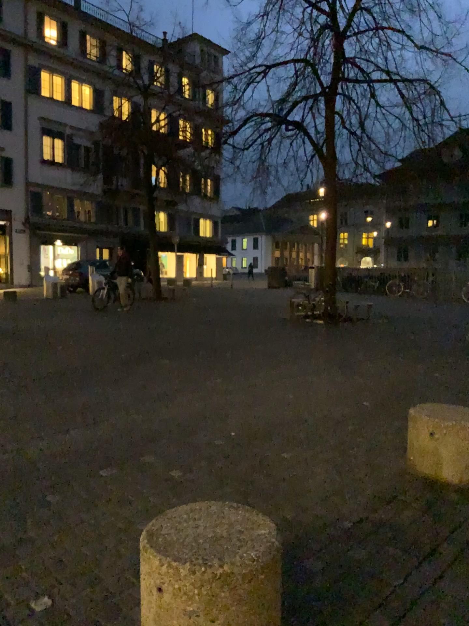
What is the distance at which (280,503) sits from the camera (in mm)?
3014

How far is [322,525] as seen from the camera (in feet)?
9.06

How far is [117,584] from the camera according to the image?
2178 mm

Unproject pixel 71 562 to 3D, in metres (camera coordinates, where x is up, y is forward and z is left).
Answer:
(-1.15, 2.33, 0.73)

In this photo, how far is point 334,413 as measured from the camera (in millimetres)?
4859

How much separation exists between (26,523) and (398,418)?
328cm

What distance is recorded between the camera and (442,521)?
2832 millimetres

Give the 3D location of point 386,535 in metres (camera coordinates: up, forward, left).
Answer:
(-1.17, 2.67, -0.78)

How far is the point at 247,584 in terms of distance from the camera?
167cm

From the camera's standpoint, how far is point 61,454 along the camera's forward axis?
11.9ft

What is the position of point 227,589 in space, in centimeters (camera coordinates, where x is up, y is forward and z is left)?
(-89, 164, 2)

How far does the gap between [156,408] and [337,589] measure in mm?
2969

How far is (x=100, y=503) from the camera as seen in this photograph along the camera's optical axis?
2.92m

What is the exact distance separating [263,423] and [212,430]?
50 cm

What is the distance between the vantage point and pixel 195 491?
311cm
